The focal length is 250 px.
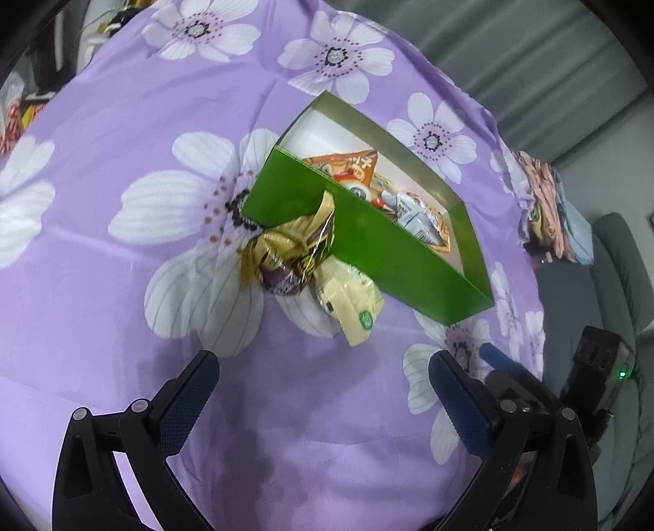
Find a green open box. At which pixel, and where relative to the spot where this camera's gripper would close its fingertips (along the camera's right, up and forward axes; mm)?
[368, 241], offset (34, 64, 62)

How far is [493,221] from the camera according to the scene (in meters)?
0.56

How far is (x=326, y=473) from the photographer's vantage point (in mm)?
143

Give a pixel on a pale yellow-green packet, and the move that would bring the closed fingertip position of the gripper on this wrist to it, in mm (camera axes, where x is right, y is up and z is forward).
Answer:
(352, 302), offset (20, 18, 48)

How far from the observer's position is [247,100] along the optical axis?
0.868 ft

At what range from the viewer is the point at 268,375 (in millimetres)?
160

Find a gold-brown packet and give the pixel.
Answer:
(290, 253)

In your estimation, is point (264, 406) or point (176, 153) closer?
point (264, 406)

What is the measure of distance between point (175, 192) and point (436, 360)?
217 mm

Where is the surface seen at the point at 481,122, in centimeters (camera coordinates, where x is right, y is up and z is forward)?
(38.5, 38.4, 43.8)

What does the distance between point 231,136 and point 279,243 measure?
169 mm

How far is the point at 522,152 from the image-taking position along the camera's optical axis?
612mm

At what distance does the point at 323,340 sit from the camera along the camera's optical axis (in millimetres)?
195

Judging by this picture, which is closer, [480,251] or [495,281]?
[480,251]

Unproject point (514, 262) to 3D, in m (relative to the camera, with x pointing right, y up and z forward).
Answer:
(0.620, 0.055, 0.650)

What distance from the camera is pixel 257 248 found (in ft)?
0.50

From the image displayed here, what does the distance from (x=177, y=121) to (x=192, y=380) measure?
257 mm

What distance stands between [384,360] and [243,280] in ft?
0.46

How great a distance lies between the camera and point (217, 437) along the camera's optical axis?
0.400 feet
